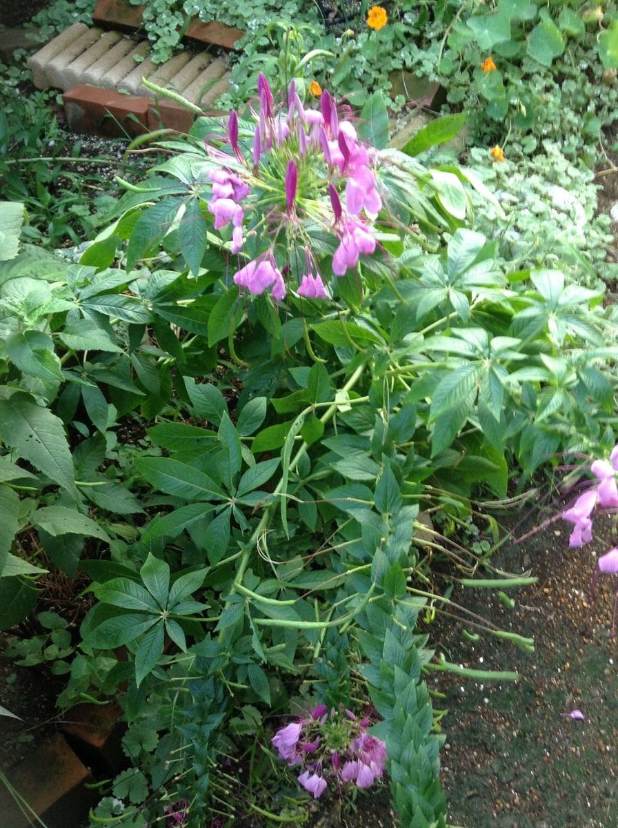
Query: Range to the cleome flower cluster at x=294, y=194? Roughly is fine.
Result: Approx. 96 cm
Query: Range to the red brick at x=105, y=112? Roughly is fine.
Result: Approx. 165 cm
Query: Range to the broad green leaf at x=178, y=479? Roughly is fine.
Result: Approx. 105 cm
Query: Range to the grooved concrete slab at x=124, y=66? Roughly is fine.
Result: Approx. 170 cm
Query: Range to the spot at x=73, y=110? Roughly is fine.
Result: Approx. 167 cm
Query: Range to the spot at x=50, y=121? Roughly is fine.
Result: Approx. 168 cm
